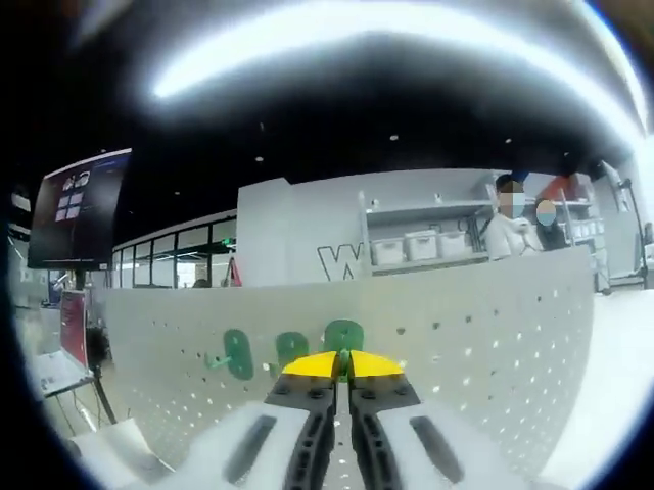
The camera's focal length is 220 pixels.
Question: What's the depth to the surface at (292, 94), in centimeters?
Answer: around 158.4 cm

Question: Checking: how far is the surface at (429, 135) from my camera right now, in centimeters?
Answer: around 218.1 cm

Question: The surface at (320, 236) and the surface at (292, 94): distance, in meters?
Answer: around 1.707 m

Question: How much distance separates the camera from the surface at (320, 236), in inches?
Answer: around 106.6 in

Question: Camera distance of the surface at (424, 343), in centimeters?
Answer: around 13.1 cm

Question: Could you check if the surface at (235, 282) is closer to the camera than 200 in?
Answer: yes

